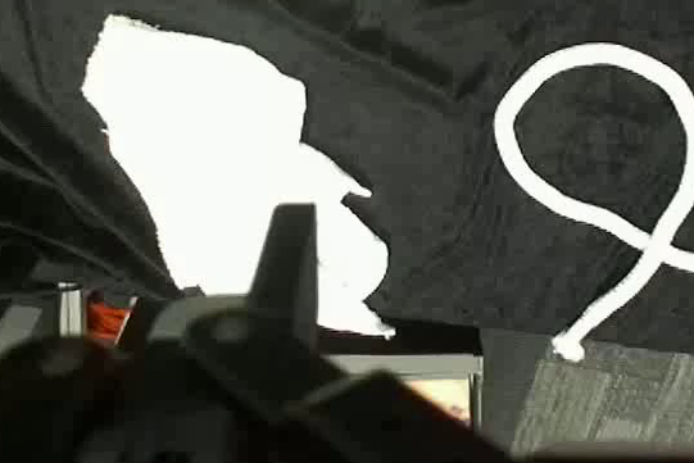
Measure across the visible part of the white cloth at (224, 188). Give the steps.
True span ≈ 12.5 cm
Endpoints: (154, 222), (310, 147)
Span in pixels = sqrt((310 - 154)^2 + (222 - 147)^2) = 173 px
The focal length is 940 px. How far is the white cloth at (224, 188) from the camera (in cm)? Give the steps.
Depth = focal length * true span / span in pixels = 940 * 12.5 / 173 = 67.9 cm
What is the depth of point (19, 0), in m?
0.65
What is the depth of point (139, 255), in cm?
70.6
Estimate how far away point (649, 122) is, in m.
0.67
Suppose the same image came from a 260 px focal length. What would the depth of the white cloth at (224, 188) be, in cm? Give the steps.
Depth = focal length * true span / span in pixels = 260 * 12.5 / 173 = 18.8 cm
